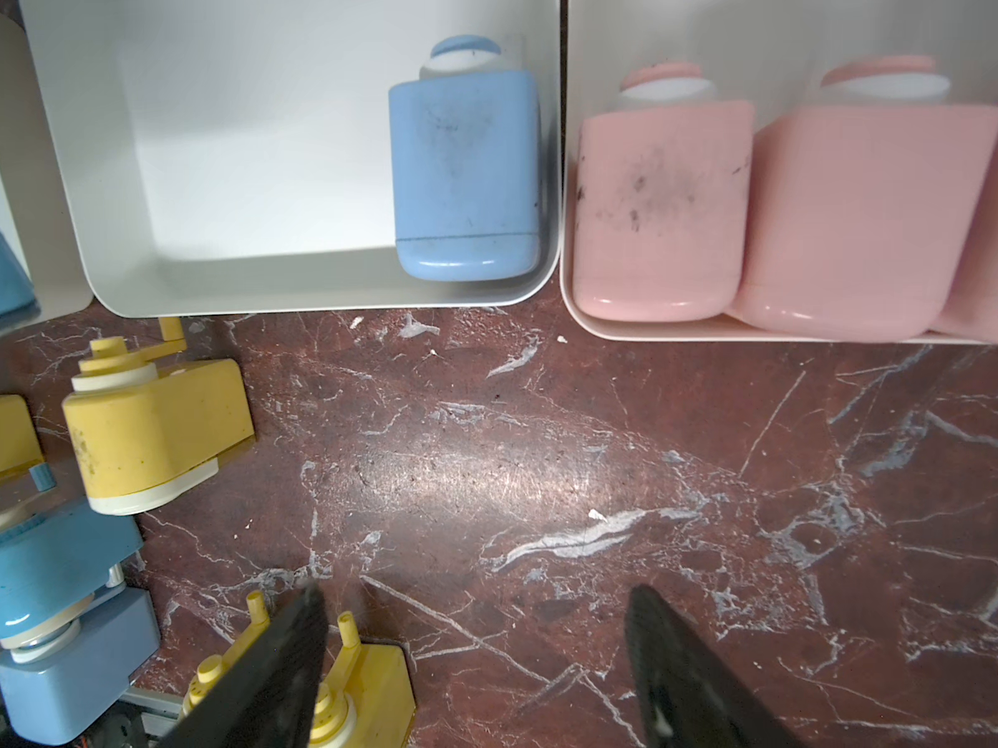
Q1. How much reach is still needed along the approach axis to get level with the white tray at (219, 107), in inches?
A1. 8.5

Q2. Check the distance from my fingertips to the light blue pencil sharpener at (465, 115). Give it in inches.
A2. 5.5

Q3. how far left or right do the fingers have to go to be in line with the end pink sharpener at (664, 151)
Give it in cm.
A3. 5.9 to the right

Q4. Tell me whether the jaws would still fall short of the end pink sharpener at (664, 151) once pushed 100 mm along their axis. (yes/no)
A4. No

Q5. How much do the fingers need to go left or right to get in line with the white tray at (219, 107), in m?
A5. 0.150 to the left

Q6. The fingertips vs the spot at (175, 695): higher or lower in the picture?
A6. Higher

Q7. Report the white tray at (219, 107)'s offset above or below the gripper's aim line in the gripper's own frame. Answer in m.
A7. 0.105 up

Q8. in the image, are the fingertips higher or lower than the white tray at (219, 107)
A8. Lower

